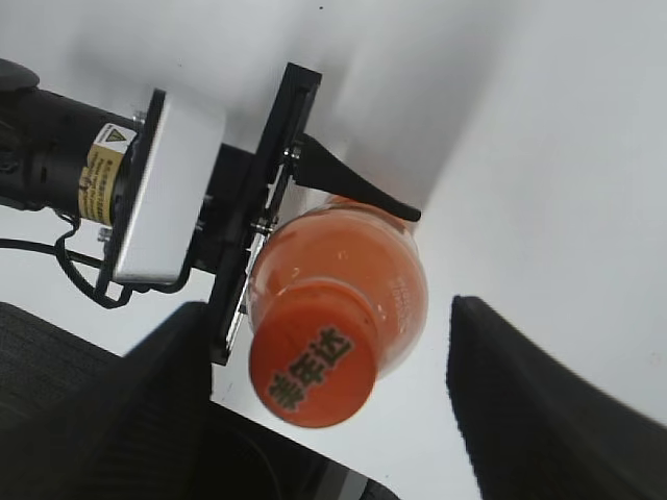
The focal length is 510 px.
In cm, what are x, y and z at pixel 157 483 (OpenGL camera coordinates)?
(-3.0, -4.3, -8.8)

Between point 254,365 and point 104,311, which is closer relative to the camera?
point 254,365

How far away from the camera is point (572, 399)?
0.077m

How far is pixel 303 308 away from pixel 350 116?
239 millimetres

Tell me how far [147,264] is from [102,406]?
11.4cm

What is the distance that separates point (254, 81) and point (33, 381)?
3.609ft

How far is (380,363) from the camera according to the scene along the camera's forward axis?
0.400 feet

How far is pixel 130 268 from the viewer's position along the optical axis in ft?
0.601

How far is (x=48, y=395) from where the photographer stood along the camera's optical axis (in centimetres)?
113.9

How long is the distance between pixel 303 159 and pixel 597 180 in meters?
0.196

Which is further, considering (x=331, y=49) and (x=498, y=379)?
(x=331, y=49)

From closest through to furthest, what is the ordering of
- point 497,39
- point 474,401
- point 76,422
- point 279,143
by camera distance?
point 76,422 < point 474,401 < point 279,143 < point 497,39

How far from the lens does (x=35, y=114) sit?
0.771 ft

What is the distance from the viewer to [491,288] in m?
0.342

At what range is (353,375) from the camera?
4.42 inches

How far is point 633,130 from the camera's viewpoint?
12.54 inches

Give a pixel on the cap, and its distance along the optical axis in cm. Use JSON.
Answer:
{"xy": [314, 365], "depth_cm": 11.3}

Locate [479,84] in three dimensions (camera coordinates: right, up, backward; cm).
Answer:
(9.1, 9.2, -32.3)
